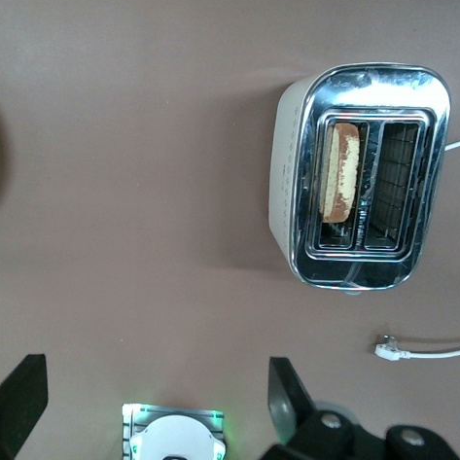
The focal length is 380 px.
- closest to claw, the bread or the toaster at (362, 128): the bread
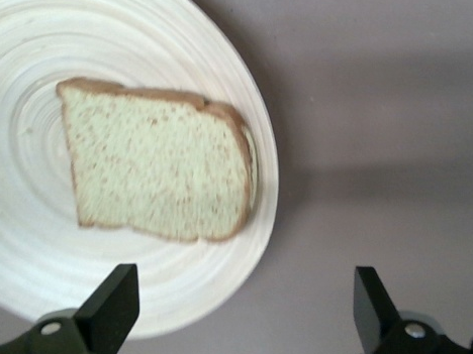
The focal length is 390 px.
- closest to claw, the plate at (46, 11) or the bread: the bread
